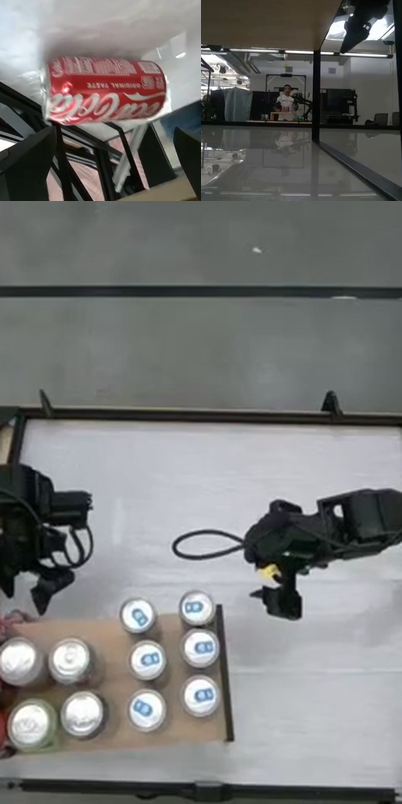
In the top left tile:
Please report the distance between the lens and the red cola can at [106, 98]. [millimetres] about 163 mm
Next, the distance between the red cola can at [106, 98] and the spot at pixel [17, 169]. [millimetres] about 108 mm
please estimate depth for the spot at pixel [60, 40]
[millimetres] about 170 mm
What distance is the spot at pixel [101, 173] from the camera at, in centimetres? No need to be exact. about 37 cm
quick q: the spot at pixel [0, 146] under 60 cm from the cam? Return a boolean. true
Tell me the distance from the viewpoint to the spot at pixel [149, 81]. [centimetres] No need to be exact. about 18 cm
